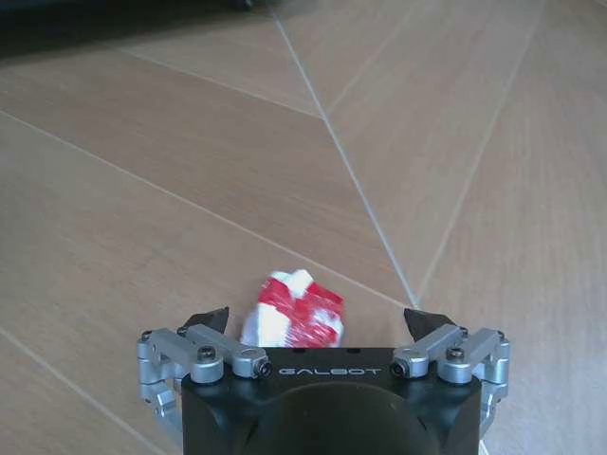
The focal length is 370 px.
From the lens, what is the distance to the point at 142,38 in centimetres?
44.3

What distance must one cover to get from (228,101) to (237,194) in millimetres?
123

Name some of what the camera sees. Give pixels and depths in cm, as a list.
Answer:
- red-white wrapper [291,314]: 20.9 cm
- floor [143,218]: 28.6 cm

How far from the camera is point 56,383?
0.712 feet

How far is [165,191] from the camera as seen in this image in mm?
302

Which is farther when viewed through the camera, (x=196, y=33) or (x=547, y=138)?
(x=196, y=33)

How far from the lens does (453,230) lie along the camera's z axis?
27.5cm

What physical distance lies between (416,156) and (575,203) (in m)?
0.126

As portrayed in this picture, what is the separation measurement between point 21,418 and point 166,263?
0.117m

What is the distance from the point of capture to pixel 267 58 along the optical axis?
0.411 metres

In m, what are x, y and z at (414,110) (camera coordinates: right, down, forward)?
(0.111, -0.115, 0.354)

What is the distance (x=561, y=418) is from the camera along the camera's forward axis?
0.203m

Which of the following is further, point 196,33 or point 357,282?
point 196,33

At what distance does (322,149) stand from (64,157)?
0.230 metres

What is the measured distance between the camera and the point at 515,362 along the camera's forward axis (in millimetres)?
219

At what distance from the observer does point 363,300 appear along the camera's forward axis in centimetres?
24.3

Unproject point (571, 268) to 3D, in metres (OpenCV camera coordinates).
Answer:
(0.189, 0.027, 0.255)

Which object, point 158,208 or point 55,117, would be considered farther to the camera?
point 55,117
